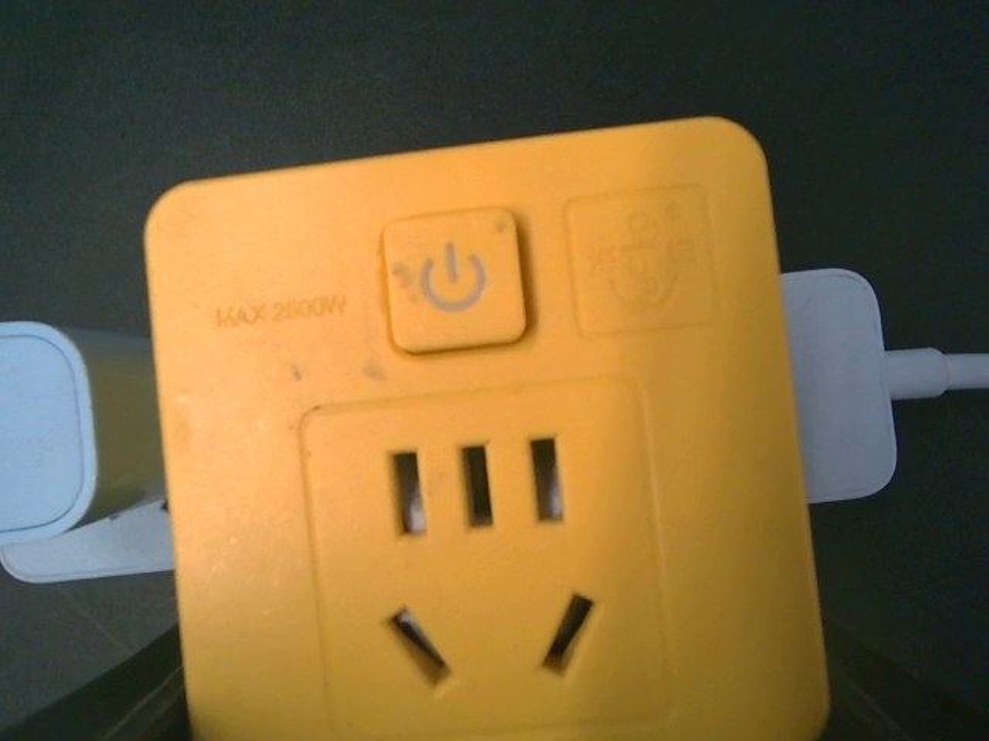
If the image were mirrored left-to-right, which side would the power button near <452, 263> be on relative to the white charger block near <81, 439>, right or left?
Left.
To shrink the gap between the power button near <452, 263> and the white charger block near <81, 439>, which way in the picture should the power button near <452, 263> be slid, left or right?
Left.
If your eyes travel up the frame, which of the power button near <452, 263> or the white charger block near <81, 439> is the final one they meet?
The power button.
